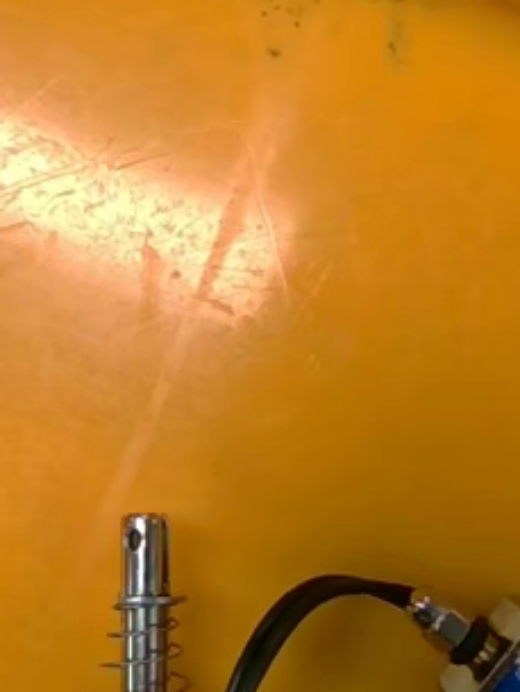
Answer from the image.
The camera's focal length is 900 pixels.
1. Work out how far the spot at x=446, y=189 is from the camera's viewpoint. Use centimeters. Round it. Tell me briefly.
Its depth is about 12 cm.
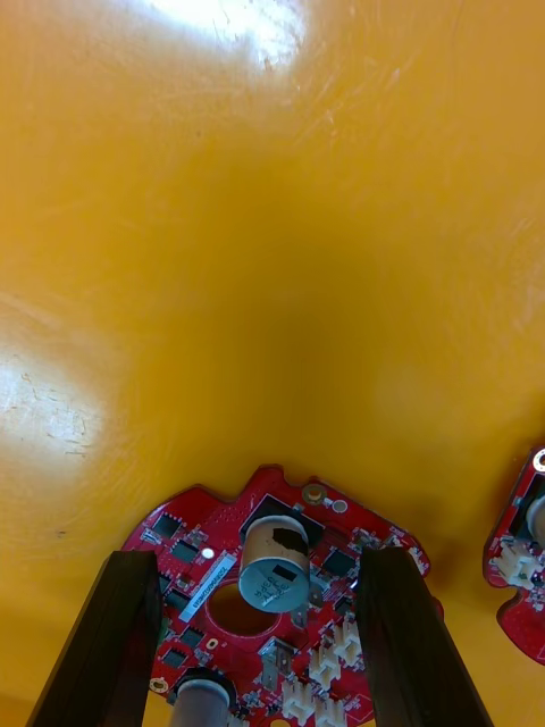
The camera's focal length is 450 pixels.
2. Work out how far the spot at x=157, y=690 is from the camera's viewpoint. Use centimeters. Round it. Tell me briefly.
Its depth is about 13 cm.
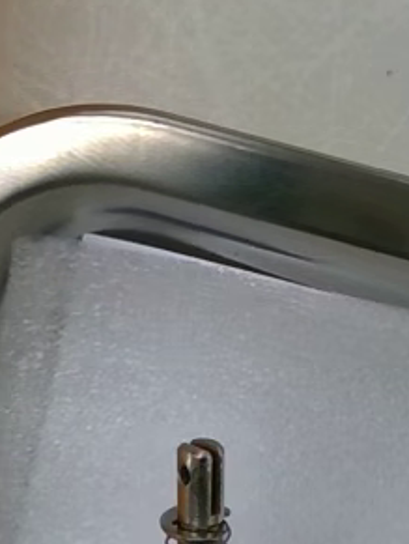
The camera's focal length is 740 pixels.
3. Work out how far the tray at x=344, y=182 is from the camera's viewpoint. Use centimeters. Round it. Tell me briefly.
Its depth is about 11 cm.
